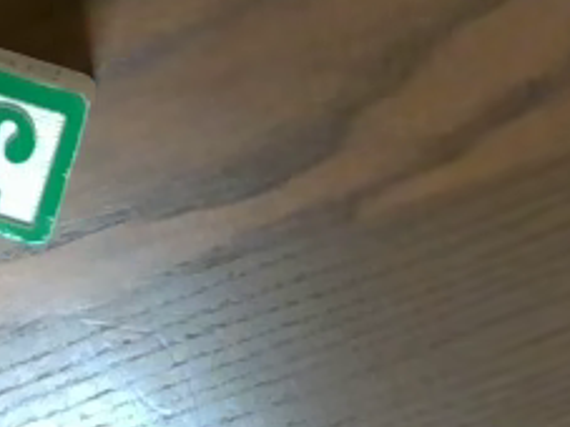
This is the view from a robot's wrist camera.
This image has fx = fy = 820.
From the lens, point (69, 36) is about 16.8 centimeters away.
The range from the camera to point (300, 214) is 18.9 centimeters.
The distance of point (274, 262) from point (300, 214) is about 1.3 centimeters.
A string stretched from point (69, 36) to point (237, 418) would measure 10.0 centimeters.
The camera is separated from point (274, 209) by 18.8 centimeters.
